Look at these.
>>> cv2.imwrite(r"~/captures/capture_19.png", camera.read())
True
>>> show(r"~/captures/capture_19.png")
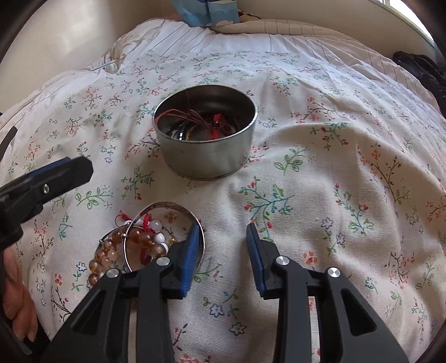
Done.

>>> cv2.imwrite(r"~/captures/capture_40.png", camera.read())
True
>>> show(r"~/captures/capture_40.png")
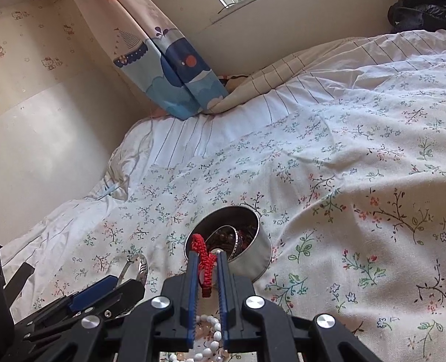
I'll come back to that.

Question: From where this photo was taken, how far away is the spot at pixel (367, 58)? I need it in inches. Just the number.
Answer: 21

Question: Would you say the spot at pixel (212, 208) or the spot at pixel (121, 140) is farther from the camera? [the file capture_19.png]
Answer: spot at pixel (121, 140)

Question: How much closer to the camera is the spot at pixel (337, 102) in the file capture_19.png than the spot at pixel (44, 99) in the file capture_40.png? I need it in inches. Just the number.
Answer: 24

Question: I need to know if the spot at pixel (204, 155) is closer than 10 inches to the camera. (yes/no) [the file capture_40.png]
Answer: no

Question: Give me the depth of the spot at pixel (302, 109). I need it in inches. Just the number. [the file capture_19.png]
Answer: 7

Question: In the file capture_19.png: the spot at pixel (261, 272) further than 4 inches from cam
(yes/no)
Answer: no

